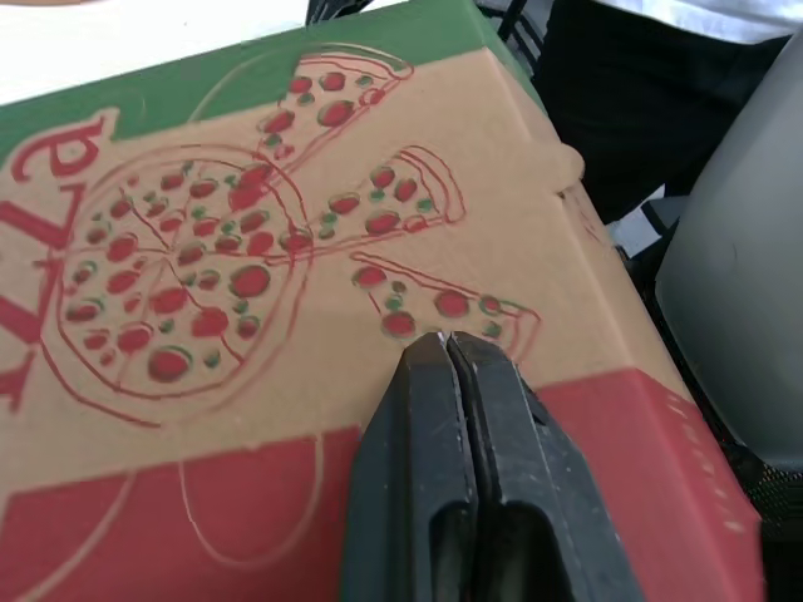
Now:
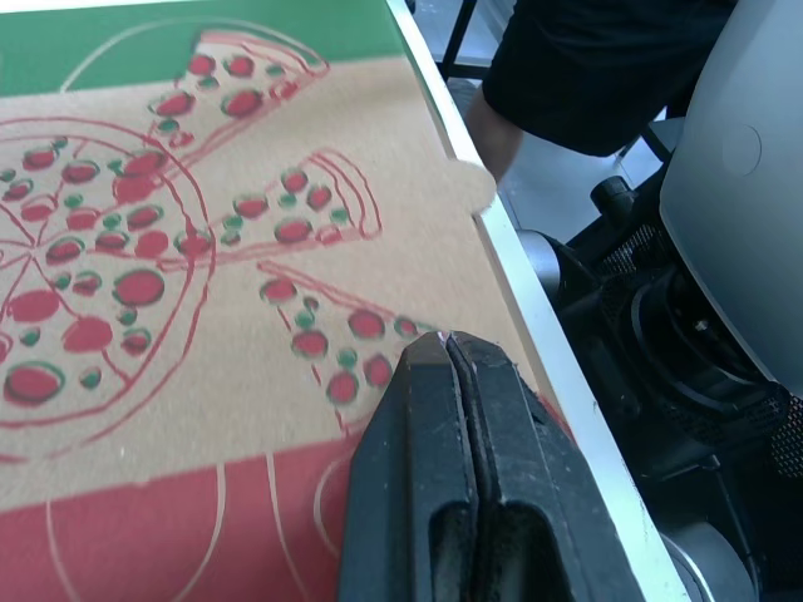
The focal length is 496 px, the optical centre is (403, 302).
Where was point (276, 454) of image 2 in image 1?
hidden
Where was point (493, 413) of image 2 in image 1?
on the gripper
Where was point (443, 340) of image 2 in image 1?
on the gripper
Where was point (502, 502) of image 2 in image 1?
on the gripper
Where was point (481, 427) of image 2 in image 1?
on the gripper
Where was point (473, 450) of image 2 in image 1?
on the gripper
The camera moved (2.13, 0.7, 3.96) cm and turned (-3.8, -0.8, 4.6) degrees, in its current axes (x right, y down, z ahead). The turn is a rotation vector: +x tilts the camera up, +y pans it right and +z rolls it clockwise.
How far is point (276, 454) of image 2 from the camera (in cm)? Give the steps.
Same point in image 1: hidden, so can't triangulate
Depth ≈ 8.9 cm
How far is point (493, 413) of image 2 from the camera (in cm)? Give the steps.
Same point in image 1: it moves with the camera, so can't triangulate
Depth ≈ 6.6 cm
